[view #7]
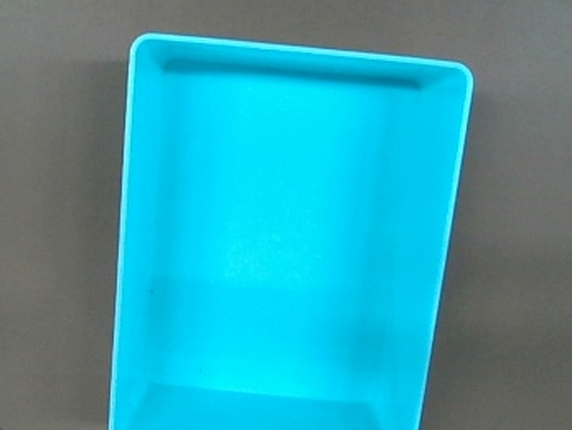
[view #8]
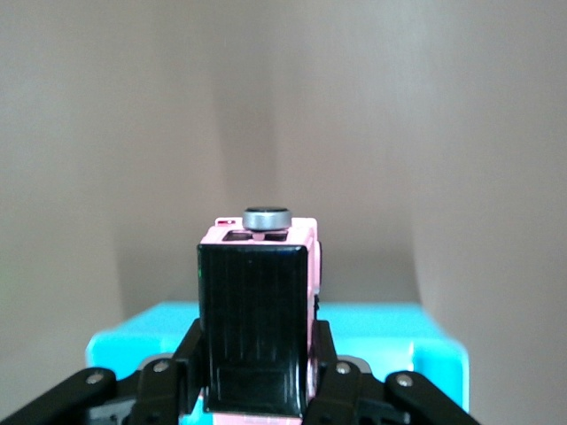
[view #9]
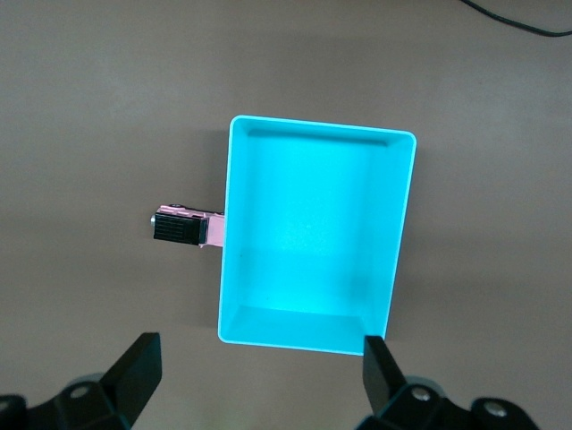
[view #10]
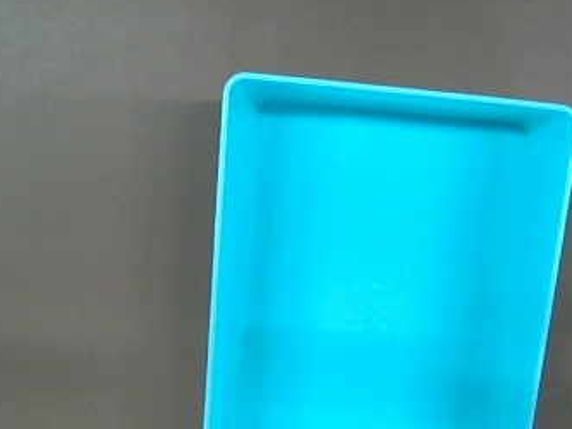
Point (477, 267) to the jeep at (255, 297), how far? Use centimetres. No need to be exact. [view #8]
29cm
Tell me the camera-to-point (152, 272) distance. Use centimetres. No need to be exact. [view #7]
56cm
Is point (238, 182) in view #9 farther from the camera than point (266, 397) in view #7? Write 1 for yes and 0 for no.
0
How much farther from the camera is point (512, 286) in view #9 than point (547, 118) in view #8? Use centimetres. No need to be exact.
26cm
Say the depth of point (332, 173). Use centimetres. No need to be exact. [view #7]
56cm
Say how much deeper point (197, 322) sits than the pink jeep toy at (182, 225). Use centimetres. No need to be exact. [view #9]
8cm
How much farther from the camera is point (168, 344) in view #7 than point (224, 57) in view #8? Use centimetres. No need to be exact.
23cm
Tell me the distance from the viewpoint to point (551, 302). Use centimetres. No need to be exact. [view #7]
59cm
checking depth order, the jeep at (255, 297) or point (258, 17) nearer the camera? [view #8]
the jeep at (255, 297)
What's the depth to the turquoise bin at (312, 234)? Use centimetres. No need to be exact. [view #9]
56cm
